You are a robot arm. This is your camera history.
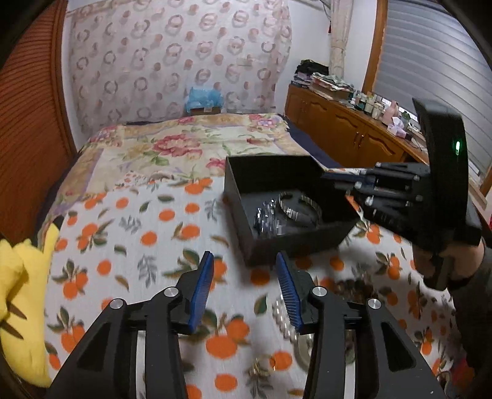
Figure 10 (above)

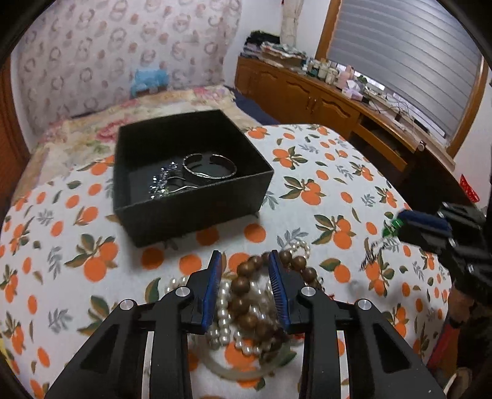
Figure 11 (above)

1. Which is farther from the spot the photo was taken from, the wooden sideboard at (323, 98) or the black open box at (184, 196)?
The wooden sideboard.
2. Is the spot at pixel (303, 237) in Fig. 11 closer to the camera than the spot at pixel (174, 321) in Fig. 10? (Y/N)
N.
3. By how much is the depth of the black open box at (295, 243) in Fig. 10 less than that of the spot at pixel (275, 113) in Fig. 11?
141.1 centimeters.
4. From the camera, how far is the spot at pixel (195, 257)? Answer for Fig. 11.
About 15.5 centimeters.
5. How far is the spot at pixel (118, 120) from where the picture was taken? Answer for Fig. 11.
About 80.2 centimeters.
